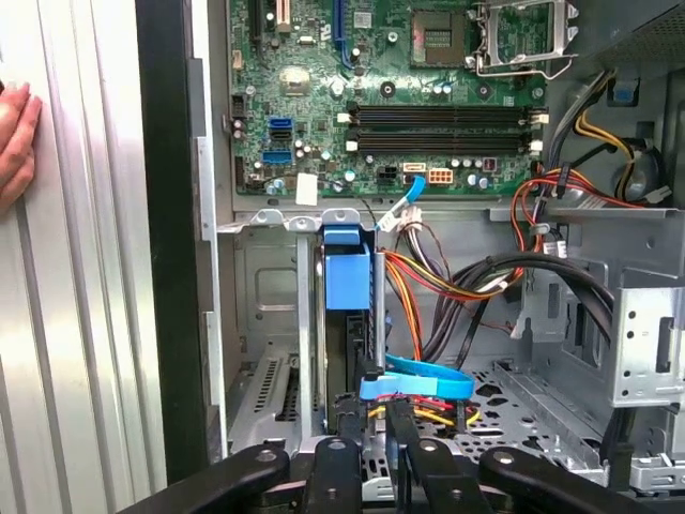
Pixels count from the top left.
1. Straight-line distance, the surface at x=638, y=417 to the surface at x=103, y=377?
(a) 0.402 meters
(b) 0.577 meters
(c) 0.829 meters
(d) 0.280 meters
a
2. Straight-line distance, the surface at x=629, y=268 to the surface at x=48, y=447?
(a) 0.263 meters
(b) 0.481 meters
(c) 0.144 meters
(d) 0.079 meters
b
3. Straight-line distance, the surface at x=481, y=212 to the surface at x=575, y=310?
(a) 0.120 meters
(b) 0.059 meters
a
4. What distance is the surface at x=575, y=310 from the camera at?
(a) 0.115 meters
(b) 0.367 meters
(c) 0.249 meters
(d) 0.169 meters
b
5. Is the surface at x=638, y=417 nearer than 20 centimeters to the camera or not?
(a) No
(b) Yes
a
